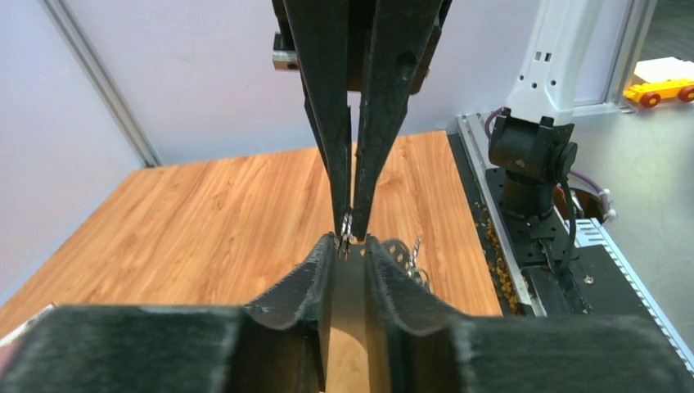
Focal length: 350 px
Prompt: What's the 3D distance point (459, 278) to point (323, 282) in cm?
Response: 37 centimetres

Prompt: What's the 3D distance point (326, 36) to point (147, 90) in cm?
Response: 79 centimetres

Prompt: What's the 3D distance point (48, 101) to point (352, 235) in cm?
Response: 75 centimetres

Prompt: Could you check which is nearer to the camera, point (48, 101) or point (147, 90)?
Response: Point (48, 101)

Prompt: Is point (352, 235) in excess of 10 centimetres from the lens? Return a boolean.
Response: True

Prompt: Does point (326, 36) appear deeper in the image than point (459, 278)? Return a boolean.
Response: False

Prompt: Could you estimate how far point (323, 282) is from the camera in cm?
Response: 10 centimetres

